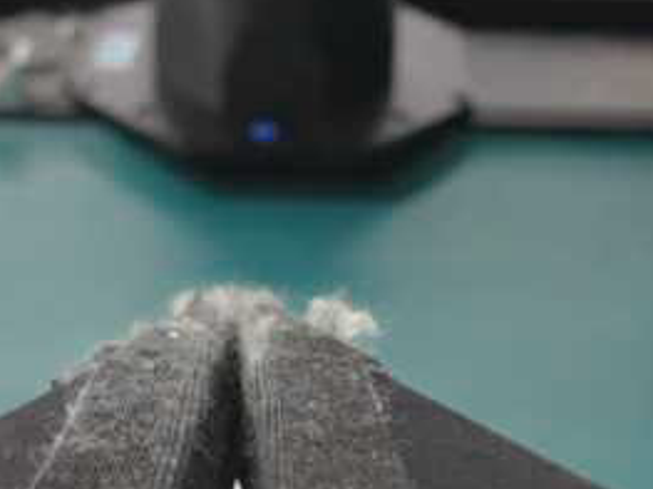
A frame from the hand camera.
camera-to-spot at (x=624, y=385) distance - 65.2 centimeters
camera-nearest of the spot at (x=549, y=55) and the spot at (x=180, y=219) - the spot at (x=180, y=219)
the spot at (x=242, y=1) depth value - 75.4 centimeters
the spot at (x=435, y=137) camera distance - 82.6 centimeters
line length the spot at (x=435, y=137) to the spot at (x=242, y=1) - 13.3 centimeters
